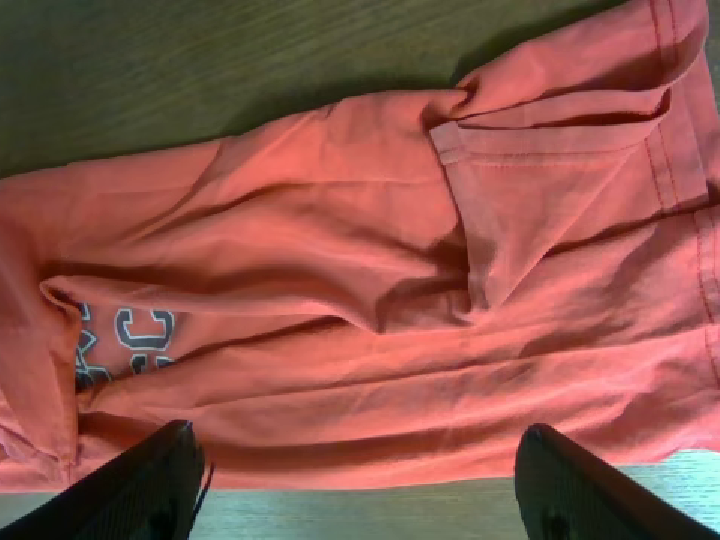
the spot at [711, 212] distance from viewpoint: 22.1 centimeters
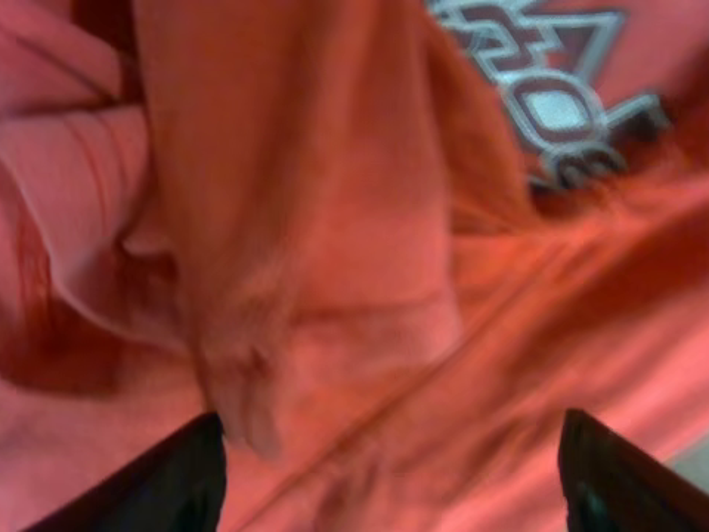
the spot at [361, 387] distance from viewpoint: 13.9 centimeters
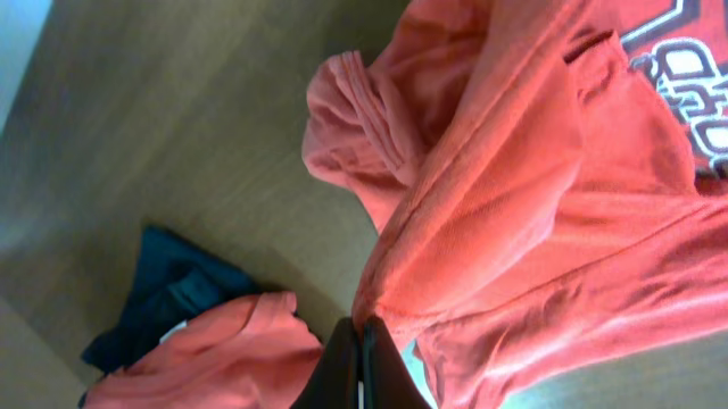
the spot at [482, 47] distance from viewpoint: 21.2 centimeters
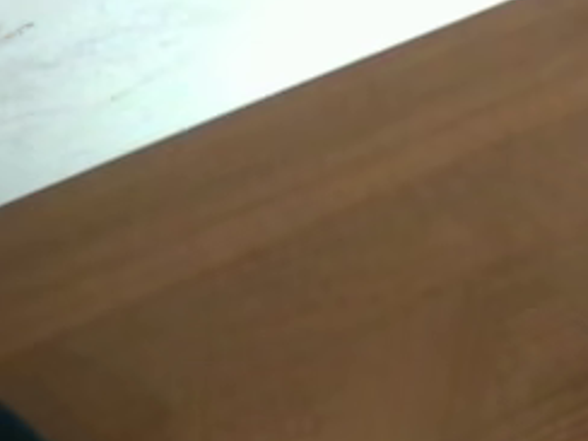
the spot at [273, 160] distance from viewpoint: 72.7 centimeters
